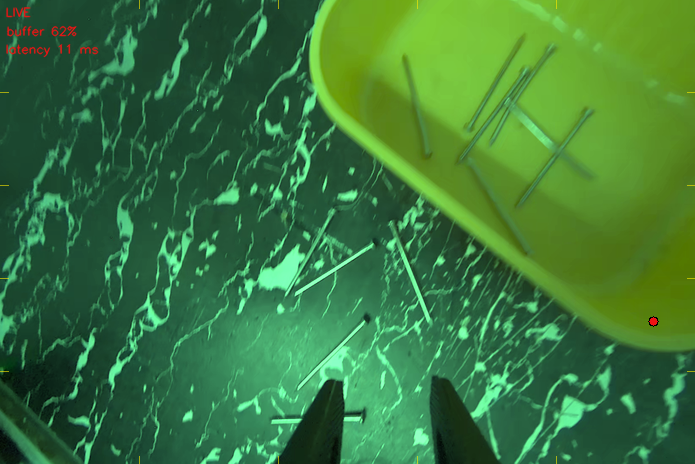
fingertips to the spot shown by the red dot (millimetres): 135
